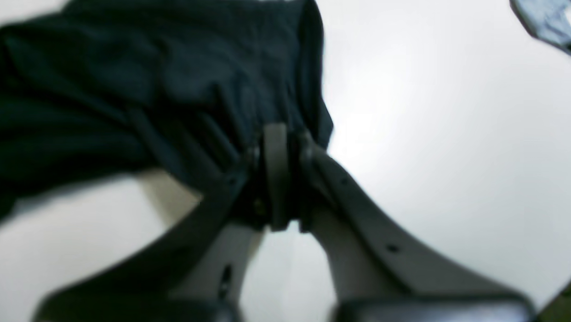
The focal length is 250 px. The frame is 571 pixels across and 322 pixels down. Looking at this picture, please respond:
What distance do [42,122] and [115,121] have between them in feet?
0.140

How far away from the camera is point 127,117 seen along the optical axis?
0.169 metres

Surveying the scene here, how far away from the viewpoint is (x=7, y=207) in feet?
0.493

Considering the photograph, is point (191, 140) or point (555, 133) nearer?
point (191, 140)

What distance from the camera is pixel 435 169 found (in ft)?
0.688

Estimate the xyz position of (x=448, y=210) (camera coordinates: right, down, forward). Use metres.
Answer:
(0.130, 0.040, 0.198)

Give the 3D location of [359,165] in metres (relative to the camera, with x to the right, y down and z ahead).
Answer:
(0.059, 0.004, 0.200)

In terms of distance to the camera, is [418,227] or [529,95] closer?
[418,227]

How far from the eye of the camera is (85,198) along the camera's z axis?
16.1cm

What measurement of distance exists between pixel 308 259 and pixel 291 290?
0.022m

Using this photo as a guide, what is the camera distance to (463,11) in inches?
11.39

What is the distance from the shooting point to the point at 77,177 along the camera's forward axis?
159 millimetres

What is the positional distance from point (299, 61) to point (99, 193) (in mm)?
171

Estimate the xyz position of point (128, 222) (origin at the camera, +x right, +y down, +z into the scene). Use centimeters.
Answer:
(-10.0, 3.9, 16.2)

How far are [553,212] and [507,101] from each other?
11.2cm

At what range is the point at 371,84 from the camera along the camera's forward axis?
0.231 metres

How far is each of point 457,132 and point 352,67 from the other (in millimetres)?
113

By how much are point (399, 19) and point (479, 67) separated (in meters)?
0.098

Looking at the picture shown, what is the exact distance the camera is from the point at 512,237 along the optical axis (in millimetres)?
199

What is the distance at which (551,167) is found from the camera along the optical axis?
230 millimetres

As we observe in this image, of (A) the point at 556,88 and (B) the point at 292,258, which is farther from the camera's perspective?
(A) the point at 556,88
